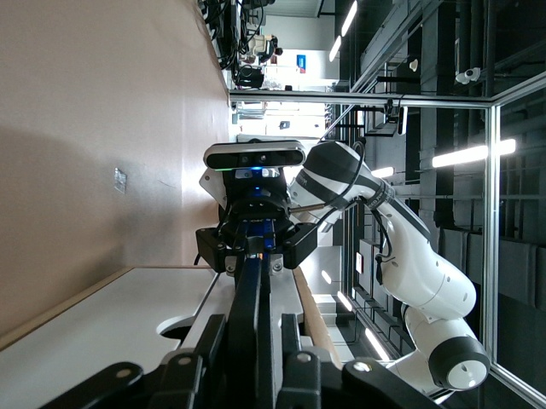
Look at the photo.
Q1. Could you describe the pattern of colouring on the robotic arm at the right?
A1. The arm is mostly white, with dark grey bands and sections around its joints.

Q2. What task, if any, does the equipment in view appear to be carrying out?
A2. No clear task; nothing is being held

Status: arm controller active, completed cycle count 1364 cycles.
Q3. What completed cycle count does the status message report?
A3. 1364 cycles

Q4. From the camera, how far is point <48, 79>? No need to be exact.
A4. About 25 cm

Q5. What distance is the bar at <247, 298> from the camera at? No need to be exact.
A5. About 17 cm

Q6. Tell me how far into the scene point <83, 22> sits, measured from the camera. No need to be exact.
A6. About 30 cm

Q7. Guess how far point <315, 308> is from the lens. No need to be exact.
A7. About 27 cm

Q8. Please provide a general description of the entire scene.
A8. The image, which appears rotated onto its side, shows an indoor workspace with a white and dark grey robotic arm and a black gripper in the foreground. A pale table surface with a round opening and a plain beige surface are on the left, while metal framing stands on the right. Bright strip lights and cluttered equipment are visible in the background.

